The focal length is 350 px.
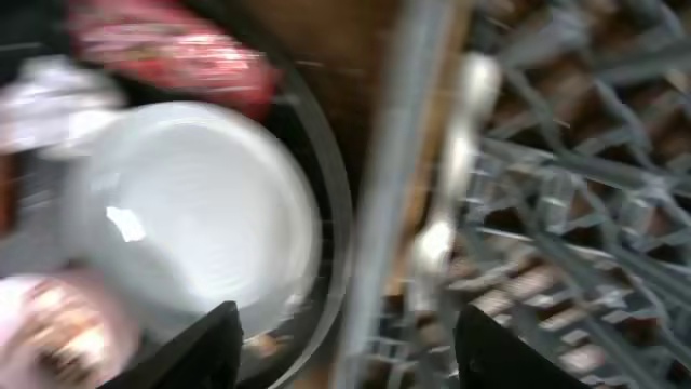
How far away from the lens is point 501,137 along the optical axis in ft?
0.724

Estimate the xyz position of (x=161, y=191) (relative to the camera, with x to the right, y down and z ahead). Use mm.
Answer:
(-139, -1, 268)

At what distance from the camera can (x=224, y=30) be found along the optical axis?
229 mm

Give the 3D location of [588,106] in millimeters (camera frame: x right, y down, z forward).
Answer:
(150, -53, 211)

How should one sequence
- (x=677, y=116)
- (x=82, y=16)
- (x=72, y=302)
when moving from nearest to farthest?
(x=677, y=116) < (x=82, y=16) < (x=72, y=302)

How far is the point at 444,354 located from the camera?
26.4 centimetres

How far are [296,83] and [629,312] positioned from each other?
10.98 inches

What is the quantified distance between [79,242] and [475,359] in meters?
0.327

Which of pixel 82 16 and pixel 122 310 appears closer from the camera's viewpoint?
pixel 82 16

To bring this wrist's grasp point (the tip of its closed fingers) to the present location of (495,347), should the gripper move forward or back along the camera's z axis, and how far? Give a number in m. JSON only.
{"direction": "back", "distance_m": 0.025}

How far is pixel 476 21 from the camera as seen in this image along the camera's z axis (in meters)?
0.204

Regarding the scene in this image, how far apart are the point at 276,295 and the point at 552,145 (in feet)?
0.728

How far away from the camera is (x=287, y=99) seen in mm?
240

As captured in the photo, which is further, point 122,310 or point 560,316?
point 122,310

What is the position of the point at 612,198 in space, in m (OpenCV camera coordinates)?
(0.172, 0.003, 0.220)

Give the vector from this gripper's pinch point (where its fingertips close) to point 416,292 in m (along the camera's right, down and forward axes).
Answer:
(0.052, 0.035, 0.153)

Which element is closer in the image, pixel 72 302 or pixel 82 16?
pixel 82 16

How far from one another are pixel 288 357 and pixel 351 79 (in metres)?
0.223

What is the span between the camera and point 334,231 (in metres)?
0.256

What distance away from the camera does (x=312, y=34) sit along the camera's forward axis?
23.3 centimetres

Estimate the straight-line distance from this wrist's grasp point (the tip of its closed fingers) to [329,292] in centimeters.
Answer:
17.7

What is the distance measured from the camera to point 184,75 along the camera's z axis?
23.8cm

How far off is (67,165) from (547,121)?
350mm

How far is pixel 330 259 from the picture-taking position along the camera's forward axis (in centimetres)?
26.1

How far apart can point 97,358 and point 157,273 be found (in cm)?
8.3

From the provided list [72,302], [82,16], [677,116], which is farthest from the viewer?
[72,302]

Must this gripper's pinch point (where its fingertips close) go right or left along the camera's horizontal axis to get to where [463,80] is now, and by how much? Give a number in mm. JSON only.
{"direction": "right", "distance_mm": 71}
